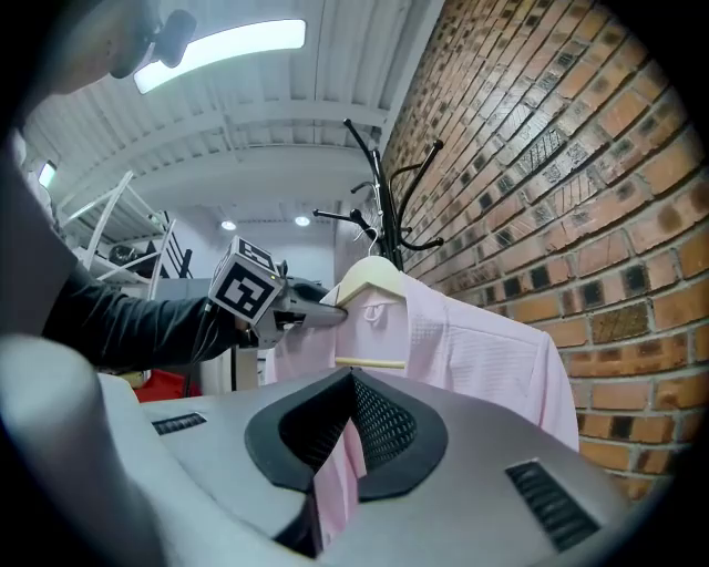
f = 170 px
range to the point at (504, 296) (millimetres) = 333
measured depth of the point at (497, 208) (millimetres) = 337
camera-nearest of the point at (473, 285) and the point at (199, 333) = point at (199, 333)
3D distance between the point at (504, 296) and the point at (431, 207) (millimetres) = 466
